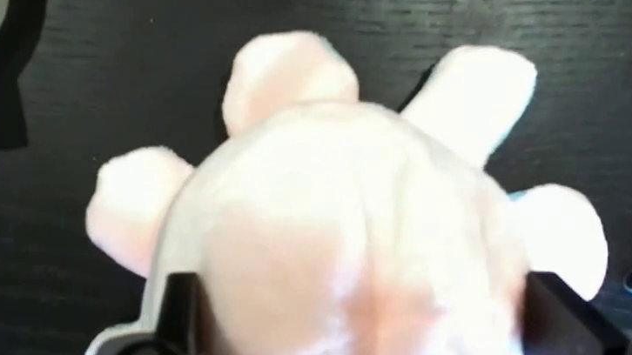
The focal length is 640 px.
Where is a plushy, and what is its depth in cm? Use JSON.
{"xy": [312, 184], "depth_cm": 15.7}
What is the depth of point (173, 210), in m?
0.172
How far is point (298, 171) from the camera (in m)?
0.159
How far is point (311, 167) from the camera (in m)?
0.159
